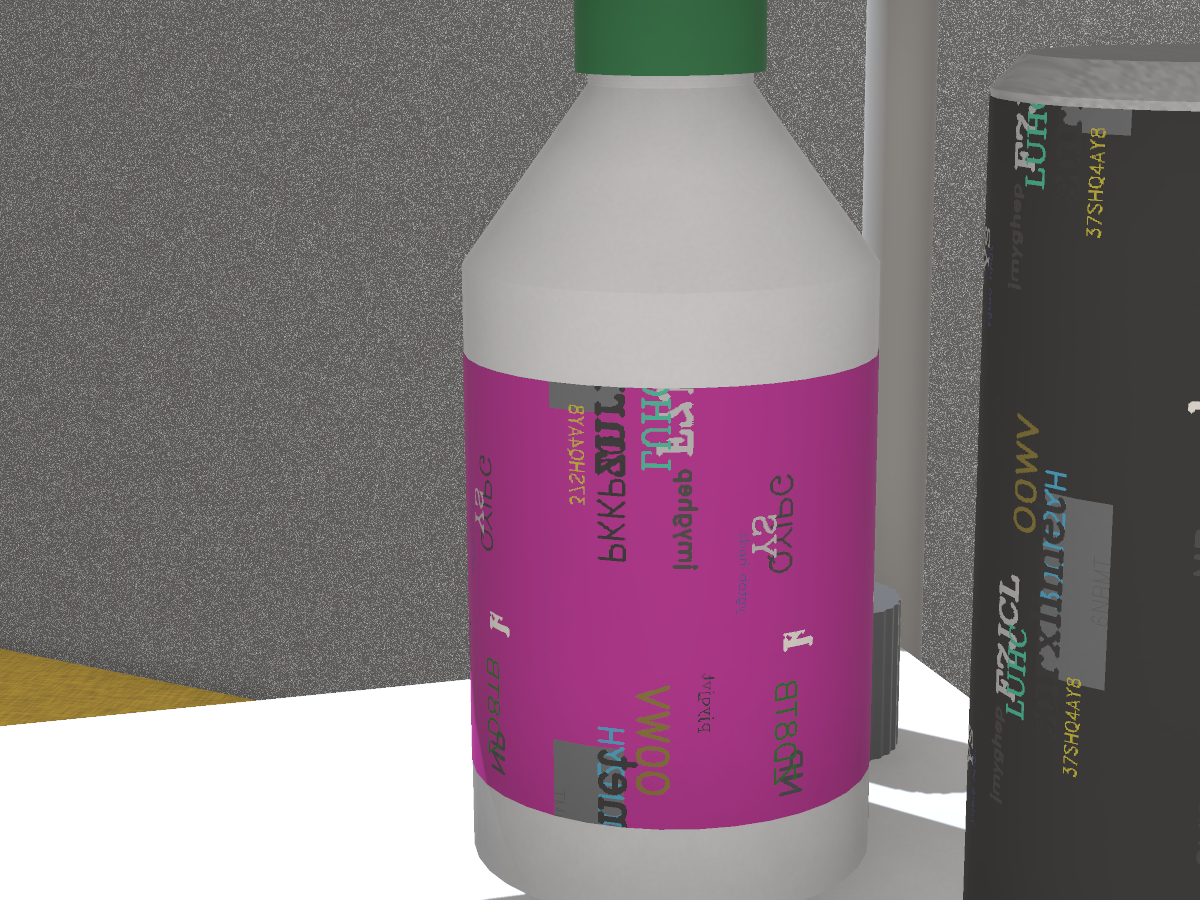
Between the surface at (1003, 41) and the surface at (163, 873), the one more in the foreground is the surface at (163, 873).
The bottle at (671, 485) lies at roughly 32 cm from the camera.
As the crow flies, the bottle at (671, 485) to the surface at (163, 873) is 11 cm.
